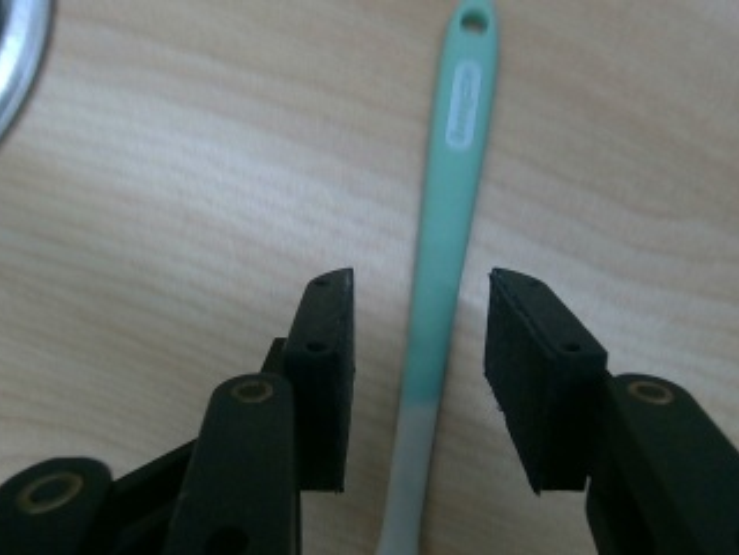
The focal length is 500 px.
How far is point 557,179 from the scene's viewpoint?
0.447ft

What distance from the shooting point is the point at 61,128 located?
140mm

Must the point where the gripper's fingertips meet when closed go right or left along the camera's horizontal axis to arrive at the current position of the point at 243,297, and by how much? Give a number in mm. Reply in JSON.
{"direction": "left", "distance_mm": 45}

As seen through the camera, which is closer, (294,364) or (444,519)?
(294,364)

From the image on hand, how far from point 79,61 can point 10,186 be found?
0.130 ft

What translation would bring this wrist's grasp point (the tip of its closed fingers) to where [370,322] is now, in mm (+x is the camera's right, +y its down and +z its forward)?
(-11, 5, 21)

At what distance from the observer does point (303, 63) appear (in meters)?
0.14

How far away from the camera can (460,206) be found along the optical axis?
0.434ft

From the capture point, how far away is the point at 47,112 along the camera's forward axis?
14.0 cm

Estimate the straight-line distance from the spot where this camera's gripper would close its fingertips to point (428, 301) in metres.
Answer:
0.02

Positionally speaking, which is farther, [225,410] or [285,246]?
[285,246]

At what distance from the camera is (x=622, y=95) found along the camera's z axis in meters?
0.14

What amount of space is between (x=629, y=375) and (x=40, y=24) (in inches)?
6.67

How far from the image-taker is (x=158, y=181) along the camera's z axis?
0.14 m

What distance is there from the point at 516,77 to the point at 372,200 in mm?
53

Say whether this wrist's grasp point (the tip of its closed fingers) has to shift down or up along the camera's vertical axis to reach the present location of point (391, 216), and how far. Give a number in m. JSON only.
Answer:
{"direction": "up", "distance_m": 0.023}

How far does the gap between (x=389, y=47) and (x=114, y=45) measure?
0.08m

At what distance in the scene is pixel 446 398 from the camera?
13.1 cm

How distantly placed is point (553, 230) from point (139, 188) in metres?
0.11

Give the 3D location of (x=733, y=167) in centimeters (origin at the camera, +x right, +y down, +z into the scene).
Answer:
(10.1, -3.0, 13.6)

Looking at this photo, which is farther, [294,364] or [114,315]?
[114,315]

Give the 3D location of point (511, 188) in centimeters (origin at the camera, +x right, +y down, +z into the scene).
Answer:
(3.9, -2.4, 13.6)

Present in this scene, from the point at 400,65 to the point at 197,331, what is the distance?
0.09 metres

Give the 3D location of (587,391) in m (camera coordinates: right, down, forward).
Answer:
(0.032, 0.017, 0.072)

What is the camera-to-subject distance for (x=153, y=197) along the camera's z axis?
0.14m
